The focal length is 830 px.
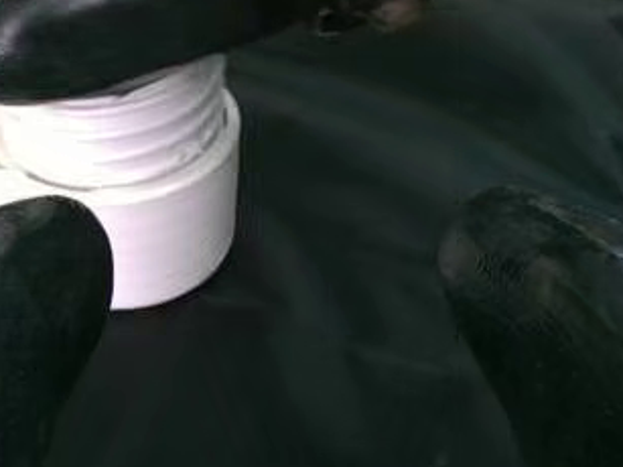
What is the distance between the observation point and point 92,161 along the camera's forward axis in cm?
17.0

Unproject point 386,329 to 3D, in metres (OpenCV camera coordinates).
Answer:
(0.018, 0.024, 0.215)

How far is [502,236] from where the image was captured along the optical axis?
0.092 meters

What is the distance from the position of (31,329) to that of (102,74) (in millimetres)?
58

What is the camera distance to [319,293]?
0.222m

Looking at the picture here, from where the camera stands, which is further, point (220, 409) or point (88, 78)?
point (220, 409)

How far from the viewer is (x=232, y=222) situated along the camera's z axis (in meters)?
0.214

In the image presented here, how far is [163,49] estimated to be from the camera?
0.448 ft

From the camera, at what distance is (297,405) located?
197mm

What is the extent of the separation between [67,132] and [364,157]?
0.123m

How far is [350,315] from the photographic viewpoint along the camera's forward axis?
217 mm

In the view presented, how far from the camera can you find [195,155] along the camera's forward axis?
0.183 metres

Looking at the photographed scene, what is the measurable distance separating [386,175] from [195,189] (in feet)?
0.292

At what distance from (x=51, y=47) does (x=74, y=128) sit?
49mm

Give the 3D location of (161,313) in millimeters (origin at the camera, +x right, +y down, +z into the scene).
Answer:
(-39, 21, 212)

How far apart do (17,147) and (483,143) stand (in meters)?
0.163

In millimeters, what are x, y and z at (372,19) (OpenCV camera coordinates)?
(11, -39, 148)

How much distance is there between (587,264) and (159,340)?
0.477 ft

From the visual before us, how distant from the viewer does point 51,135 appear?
16.5 cm
